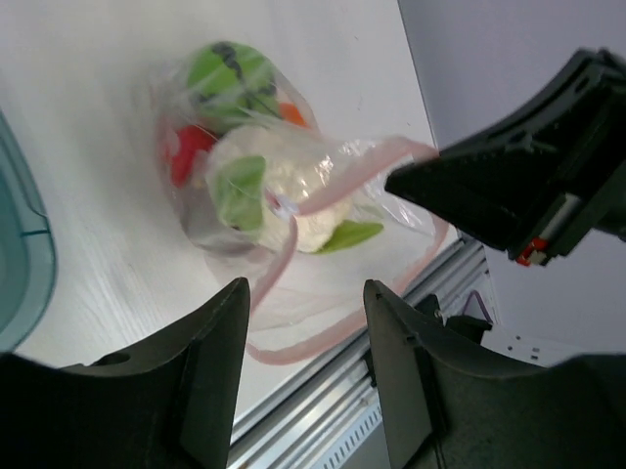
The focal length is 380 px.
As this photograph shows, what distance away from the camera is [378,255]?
1.980ft

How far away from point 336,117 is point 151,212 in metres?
0.30

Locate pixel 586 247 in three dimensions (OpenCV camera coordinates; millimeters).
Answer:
(490, 17, 679)

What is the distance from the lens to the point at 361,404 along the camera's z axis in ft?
1.87

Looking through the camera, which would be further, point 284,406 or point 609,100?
point 284,406

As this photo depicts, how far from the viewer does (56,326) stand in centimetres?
33.1

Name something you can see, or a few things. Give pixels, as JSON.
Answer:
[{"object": "bag", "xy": [293, 196]}]

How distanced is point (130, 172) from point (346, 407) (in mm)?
425

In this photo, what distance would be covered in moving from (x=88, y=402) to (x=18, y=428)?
0.034 ft

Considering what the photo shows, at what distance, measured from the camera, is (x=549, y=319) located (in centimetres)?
78.5

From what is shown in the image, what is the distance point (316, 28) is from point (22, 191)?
431 mm

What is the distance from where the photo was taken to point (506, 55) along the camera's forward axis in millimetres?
646

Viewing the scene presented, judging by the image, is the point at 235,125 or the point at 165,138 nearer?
the point at 235,125

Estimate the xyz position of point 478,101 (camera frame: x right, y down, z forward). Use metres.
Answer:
(0.308, -0.257, 0.709)

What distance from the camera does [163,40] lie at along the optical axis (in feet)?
1.30

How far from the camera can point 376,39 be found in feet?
2.01

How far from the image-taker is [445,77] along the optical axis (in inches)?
28.87

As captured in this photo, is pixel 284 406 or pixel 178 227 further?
pixel 284 406
